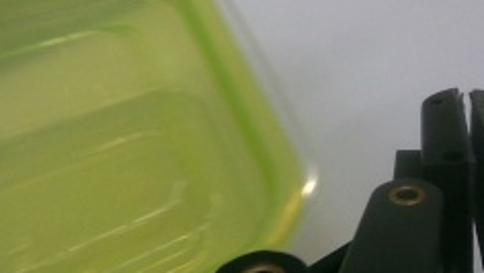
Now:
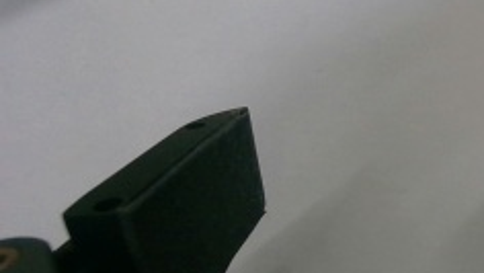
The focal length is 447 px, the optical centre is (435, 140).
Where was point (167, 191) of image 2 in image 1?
on the gripper
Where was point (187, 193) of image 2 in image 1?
on the gripper
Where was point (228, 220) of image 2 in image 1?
on the gripper
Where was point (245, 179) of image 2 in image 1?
on the gripper
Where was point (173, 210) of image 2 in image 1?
on the gripper
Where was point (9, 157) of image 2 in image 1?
out of view
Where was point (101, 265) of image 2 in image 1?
on the gripper
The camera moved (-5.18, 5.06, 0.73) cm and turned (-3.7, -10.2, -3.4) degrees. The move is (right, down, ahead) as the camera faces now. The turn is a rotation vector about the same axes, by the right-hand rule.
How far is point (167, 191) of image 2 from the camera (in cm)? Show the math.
In image 1: it moves with the camera, so can't triangulate
Estimated depth ≈ 6.6 cm
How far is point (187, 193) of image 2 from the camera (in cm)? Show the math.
In image 1: it moves with the camera, so can't triangulate
Estimated depth ≈ 7.0 cm
